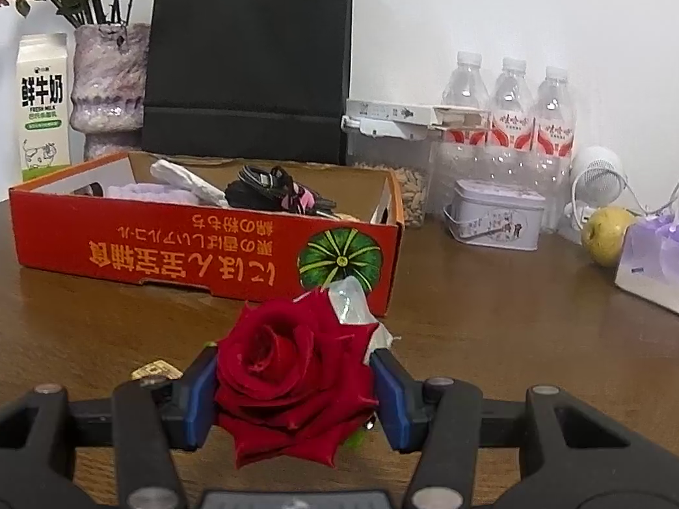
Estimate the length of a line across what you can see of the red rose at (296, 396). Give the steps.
Physical size ≈ 4.5 cm
Endpoints: (296, 301), (296, 456)
Size in pixels = 456 - 301 = 155 px
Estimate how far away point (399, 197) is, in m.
0.404
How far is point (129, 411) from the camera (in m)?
0.083
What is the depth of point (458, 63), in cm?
57.2
